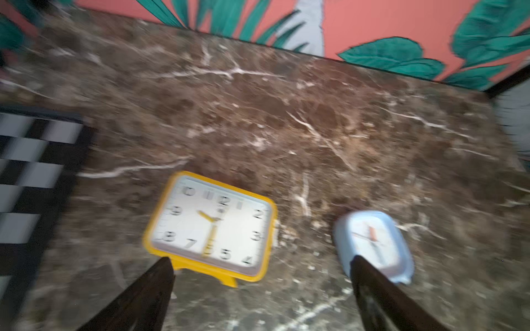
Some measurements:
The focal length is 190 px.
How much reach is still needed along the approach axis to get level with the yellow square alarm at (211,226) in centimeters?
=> 11.5cm
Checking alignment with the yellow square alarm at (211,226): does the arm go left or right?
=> left
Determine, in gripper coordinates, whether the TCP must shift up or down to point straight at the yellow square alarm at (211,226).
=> down
